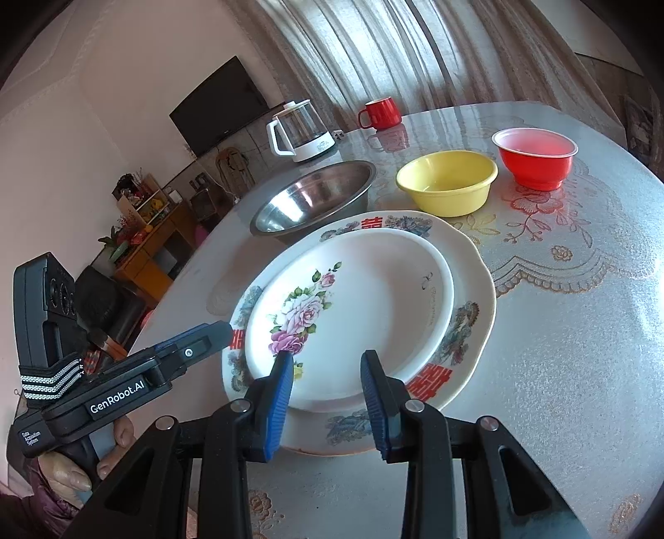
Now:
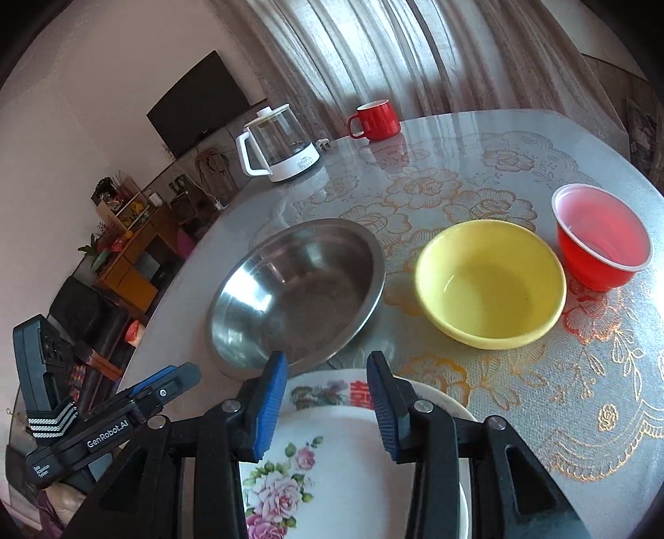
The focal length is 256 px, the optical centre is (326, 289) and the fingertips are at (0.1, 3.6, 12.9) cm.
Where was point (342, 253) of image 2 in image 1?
[354, 183]
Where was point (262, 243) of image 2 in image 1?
[299, 178]
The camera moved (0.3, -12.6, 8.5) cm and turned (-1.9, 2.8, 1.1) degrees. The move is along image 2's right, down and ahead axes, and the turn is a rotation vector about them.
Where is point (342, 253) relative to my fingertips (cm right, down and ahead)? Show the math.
Same point in image 1: (354, 183)
Lens distortion: too large to triangulate
Depth by eye: about 23.2 cm
Right of the camera = (x - centre x) * depth / focal length = (342 - 326) * 23.2 / 256 = 1.4 cm
Down from the camera = (y - centre y) * depth / focal length = (253 - 289) * 23.2 / 256 = -3.3 cm
From the fingertips = (right, down, depth) - fingertips = (1.4, -3.3, 23.2) - (0.1, 3.6, 12.9) = (1.3, -6.9, 10.3) cm
Would the fingertips close on that exact spot? no
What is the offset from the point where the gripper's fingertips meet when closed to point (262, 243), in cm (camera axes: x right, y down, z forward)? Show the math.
Same point in image 1: (299, 178)
Lens distortion: too large to triangulate
Depth by eye: about 26.8 cm
Right of the camera: about -6.9 cm
Down from the camera: about -5.0 cm
From the fingertips = (right, down, depth) - fingertips = (-6.9, -5.0, 26.8) - (0.1, 3.6, 12.9) = (-7.0, -8.6, 13.9) cm
Would the fingertips close on that exact spot? no
